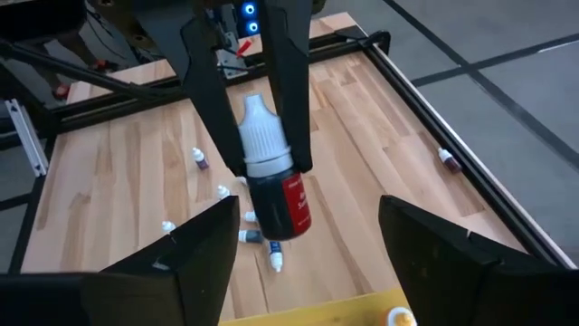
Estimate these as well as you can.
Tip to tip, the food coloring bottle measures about 0.048 m.
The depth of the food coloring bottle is 0.091 m.
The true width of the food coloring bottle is 0.015 m.
